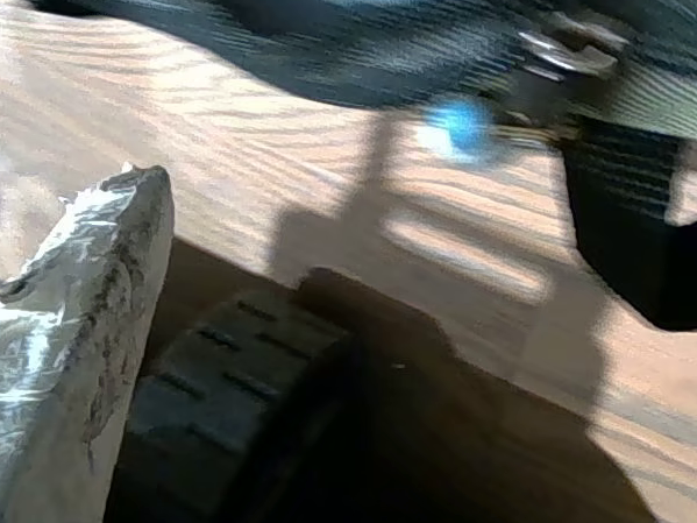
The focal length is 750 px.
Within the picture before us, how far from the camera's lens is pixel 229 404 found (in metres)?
0.297

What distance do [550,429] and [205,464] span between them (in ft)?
0.523

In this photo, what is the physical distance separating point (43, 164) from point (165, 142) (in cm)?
11.2

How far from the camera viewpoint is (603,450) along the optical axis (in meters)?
0.338

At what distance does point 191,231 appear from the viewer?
0.413m

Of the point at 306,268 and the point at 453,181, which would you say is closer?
the point at 453,181

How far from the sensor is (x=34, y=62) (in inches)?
15.88

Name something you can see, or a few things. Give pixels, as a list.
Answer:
- blue bead [460,126]

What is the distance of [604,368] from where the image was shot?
31.2cm

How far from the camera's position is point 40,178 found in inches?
18.13

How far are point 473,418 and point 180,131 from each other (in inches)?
7.95

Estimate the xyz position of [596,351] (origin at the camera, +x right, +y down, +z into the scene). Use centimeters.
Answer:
(10.4, 3.7, 31.0)

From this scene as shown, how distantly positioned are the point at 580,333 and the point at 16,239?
1.260ft

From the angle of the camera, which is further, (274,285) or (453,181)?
(274,285)

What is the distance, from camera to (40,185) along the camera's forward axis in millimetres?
465

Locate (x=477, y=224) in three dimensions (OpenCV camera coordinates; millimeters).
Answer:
(53, -15, 308)

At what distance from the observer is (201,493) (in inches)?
11.23

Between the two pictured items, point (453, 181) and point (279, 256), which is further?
point (279, 256)
